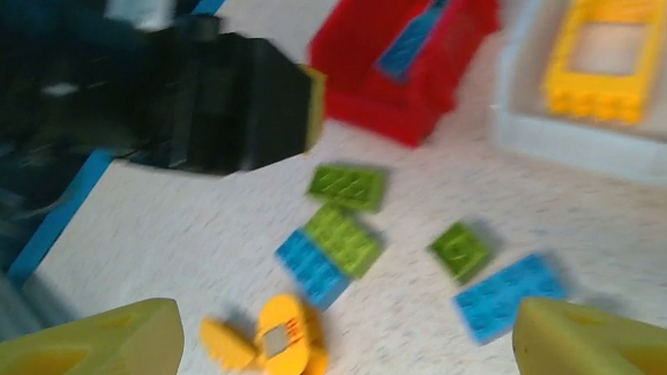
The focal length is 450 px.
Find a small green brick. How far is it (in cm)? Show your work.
Pixel: (350, 246)
Endpoints: (328, 256), (357, 224)
Apparent span = sqrt((357 - 328)^2 + (256 - 224)^2) = 43 px
True span: about 3.5 cm
Depth = focal length * true span / apparent span = 450 * 3.5 / 43 = 36.6 cm
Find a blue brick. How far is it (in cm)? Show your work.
Pixel: (488, 305)
Endpoints: (467, 321), (553, 273)
Apparent span = sqrt((553 - 467)^2 + (321 - 273)^2) = 98 px
True span: about 6.2 cm
Depth = focal length * true span / apparent span = 450 * 6.2 / 98 = 28.5 cm
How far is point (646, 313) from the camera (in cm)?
26.4
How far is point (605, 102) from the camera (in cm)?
30.8
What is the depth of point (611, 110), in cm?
31.3
